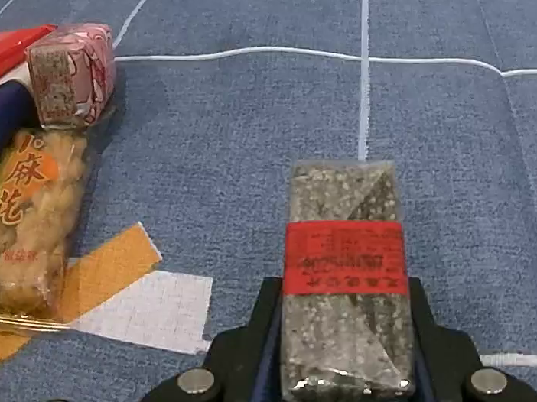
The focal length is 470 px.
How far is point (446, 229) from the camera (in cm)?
14.4
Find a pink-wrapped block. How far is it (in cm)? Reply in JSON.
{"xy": [71, 65], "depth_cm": 14.4}
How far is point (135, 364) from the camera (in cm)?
11.5
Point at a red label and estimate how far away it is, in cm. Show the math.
Pixel: (330, 258)
Endpoints: (285, 257), (404, 257)
Size in the image = 404 − 285 = 119 px
Actual size ≈ 2.5 cm
Distance from the camera = focal length × actual size ÷ size in the image = 470 × 2.5 ÷ 119 = 9.9 cm
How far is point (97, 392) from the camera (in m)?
0.108
